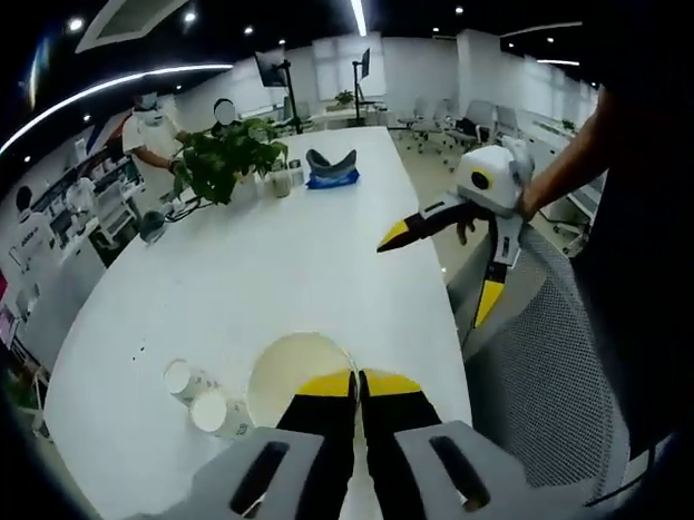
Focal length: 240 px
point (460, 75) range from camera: 336 centimetres
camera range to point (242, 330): 37 centimetres
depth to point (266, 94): 425 centimetres
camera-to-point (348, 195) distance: 70 centimetres
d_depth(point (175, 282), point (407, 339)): 16 centimetres
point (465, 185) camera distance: 24 centimetres
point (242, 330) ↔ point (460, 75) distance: 560 centimetres
